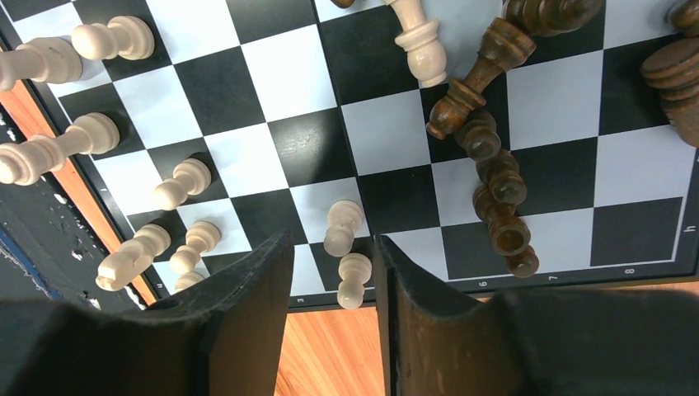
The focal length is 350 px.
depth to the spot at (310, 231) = 0.174 m
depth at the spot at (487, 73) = 0.118 m
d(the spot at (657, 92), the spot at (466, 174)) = 0.070 m
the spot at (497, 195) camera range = 0.126 m
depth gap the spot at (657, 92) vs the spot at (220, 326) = 0.062 m
